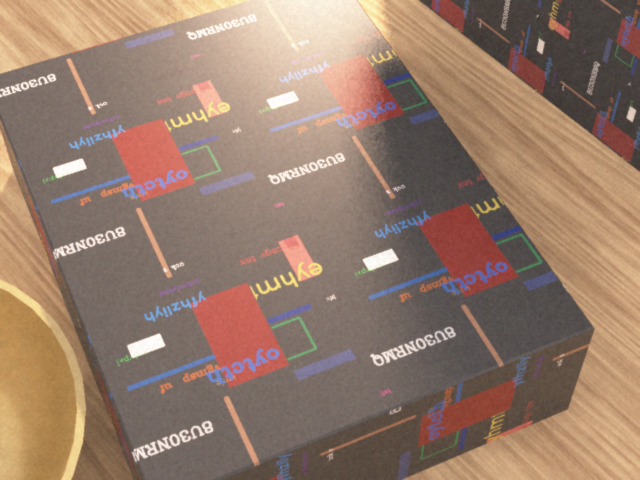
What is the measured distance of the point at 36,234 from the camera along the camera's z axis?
50.9cm

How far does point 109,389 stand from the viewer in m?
0.393

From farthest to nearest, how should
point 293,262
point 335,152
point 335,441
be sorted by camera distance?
point 335,152 > point 293,262 > point 335,441

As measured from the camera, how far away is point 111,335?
1.334 ft

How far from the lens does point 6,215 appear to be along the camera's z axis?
51.6 cm

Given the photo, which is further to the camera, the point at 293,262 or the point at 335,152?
the point at 335,152

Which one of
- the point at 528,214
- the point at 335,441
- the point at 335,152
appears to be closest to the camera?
the point at 335,441

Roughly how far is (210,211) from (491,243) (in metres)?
0.107

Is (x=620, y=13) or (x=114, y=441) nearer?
(x=114, y=441)

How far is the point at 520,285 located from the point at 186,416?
12.9 cm

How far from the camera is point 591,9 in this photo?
0.502m

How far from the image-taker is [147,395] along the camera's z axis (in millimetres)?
392

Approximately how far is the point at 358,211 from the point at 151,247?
79mm

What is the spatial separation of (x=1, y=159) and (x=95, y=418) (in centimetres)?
14.9

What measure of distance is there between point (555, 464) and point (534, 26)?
210mm

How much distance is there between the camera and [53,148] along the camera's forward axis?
462mm

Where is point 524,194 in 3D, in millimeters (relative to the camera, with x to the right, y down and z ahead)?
(92, -21, 524)

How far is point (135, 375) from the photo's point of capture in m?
0.396

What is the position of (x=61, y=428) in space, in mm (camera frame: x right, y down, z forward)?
(-93, 68, 417)

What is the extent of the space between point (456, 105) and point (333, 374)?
0.674 feet

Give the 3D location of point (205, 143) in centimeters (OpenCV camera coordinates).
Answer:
(-4.6, -3.9, 46.4)

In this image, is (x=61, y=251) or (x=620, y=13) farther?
(x=620, y=13)

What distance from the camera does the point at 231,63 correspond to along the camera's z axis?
0.492 metres
